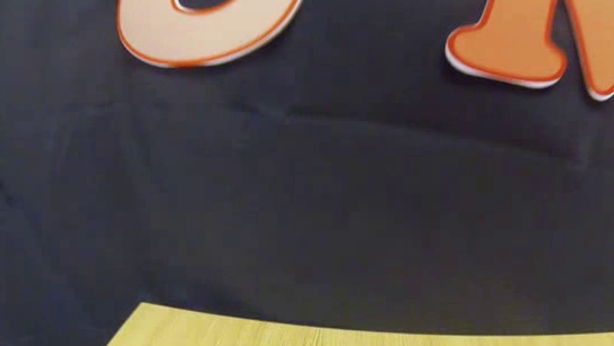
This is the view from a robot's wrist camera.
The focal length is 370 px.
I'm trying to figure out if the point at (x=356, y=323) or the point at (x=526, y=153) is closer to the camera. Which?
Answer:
the point at (x=526, y=153)
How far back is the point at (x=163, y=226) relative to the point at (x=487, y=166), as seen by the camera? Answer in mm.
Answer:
105 mm
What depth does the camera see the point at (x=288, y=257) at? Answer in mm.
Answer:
442 mm
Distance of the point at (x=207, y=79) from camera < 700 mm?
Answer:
yes
